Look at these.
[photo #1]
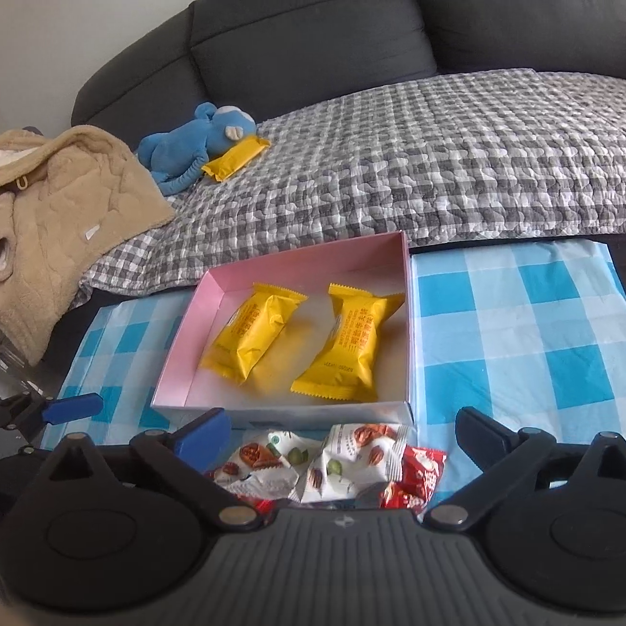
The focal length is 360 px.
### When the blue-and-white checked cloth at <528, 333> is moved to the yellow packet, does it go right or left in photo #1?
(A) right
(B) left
(B)

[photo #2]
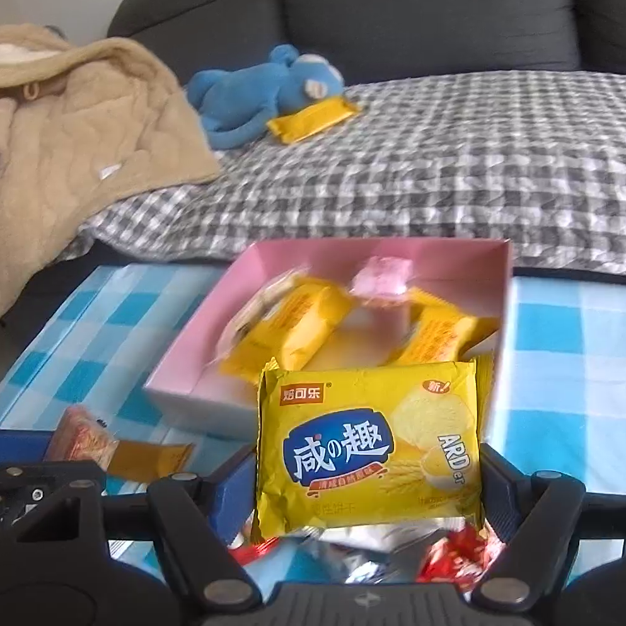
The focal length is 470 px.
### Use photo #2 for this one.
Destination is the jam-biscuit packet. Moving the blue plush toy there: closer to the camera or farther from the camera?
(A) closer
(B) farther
(A)

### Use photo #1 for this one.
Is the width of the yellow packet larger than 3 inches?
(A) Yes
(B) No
(B)

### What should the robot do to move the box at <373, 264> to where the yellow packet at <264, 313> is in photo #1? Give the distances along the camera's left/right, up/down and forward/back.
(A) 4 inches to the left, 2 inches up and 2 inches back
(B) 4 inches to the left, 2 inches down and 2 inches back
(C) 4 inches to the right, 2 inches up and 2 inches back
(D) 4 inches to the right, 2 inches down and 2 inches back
(B)

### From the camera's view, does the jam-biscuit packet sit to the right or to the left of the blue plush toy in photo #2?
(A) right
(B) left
(A)

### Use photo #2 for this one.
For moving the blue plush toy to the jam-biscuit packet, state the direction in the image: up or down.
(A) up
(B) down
(B)

